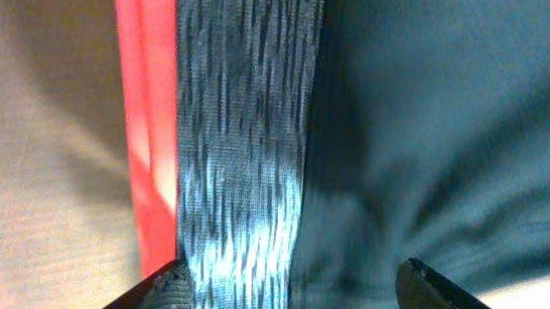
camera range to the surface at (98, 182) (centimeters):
10
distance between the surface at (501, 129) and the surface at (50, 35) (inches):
6
